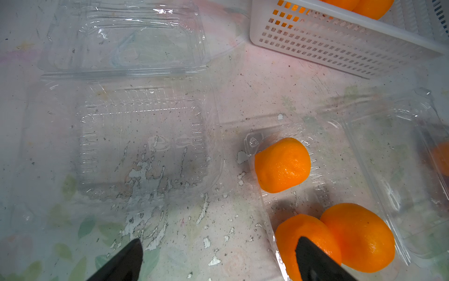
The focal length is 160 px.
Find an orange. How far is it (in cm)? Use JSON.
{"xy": [283, 162], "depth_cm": 18.8}
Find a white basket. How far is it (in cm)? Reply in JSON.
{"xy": [307, 29], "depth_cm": 24.7}
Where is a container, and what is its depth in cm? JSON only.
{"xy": [393, 130], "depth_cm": 30.9}
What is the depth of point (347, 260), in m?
0.19
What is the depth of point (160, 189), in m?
0.22
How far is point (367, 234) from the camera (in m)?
0.18
